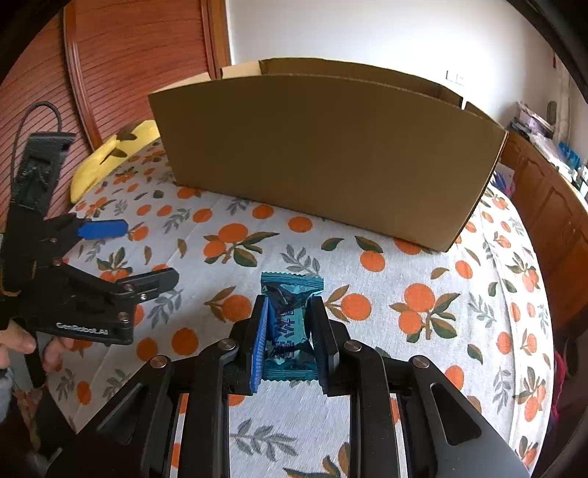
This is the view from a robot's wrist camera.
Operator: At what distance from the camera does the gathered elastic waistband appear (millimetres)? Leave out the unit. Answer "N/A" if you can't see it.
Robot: N/A
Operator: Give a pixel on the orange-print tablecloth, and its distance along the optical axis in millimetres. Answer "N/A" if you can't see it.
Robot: (423, 331), 127 millimetres
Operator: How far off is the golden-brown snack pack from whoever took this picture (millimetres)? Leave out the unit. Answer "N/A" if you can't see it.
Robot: N/A
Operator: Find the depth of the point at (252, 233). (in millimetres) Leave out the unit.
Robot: 193
